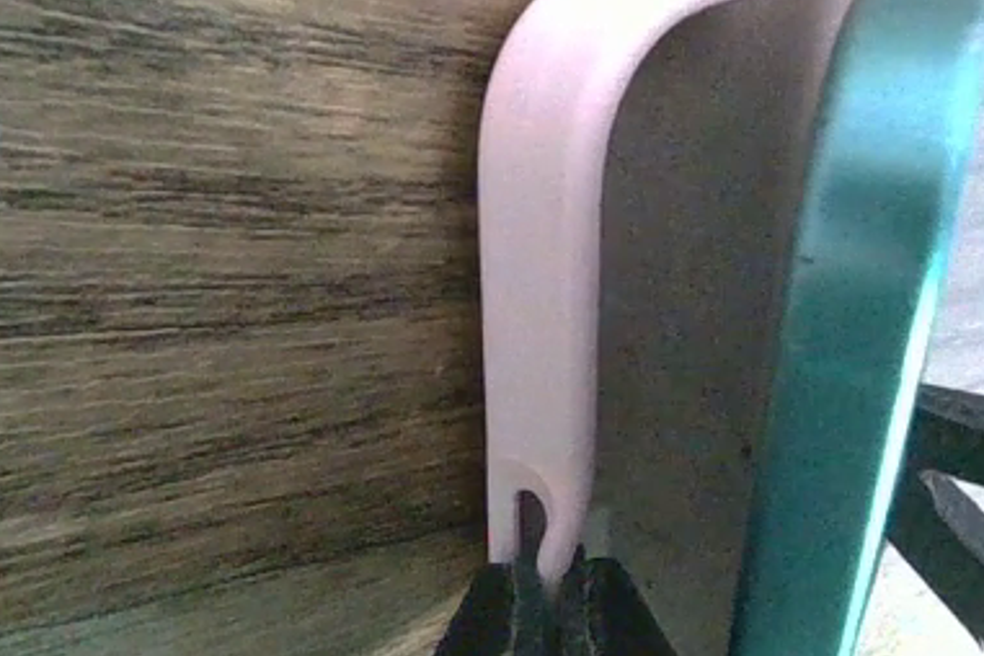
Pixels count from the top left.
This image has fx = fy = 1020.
The teal phone would linger in the frame longest under a pan in which direction, right or left? -> Right
If the teal phone were shoved to the left across the picture, would it head toward the middle or the edge? -> The middle
